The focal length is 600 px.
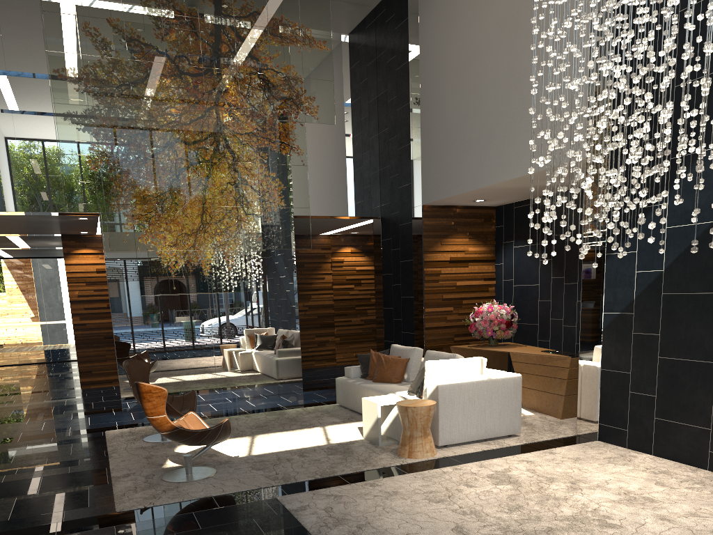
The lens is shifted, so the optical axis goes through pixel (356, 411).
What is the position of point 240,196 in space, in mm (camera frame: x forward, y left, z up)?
(8141, 1572, 2914)

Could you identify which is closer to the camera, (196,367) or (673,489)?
(673,489)

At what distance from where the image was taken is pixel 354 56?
369 inches

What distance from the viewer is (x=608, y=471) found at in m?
5.15

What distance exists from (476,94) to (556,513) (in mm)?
5519

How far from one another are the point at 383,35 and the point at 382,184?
2.15 meters

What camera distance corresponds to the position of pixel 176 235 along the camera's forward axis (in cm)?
789

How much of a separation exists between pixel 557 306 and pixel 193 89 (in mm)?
5579

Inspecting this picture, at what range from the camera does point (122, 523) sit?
4.41 meters

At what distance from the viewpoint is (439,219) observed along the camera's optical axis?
8903 mm

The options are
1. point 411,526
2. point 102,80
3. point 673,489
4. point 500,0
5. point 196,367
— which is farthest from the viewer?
point 196,367

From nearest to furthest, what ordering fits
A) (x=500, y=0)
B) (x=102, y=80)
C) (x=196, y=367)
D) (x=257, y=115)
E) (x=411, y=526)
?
(x=411, y=526) → (x=500, y=0) → (x=102, y=80) → (x=257, y=115) → (x=196, y=367)

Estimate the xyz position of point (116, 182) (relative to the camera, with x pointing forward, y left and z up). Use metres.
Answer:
(7.51, 3.00, 2.87)

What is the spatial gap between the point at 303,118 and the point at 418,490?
19.6ft

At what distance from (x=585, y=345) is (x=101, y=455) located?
5.20 metres

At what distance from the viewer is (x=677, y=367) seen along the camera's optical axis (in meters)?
5.22

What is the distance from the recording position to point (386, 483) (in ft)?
16.6

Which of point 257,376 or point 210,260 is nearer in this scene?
point 210,260

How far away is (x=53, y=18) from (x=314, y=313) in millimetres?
6879

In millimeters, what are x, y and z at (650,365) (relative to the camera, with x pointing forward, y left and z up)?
(5473, -2682, 423)

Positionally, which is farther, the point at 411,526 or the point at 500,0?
the point at 500,0

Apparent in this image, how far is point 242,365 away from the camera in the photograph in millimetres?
9468

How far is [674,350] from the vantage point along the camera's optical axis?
523cm
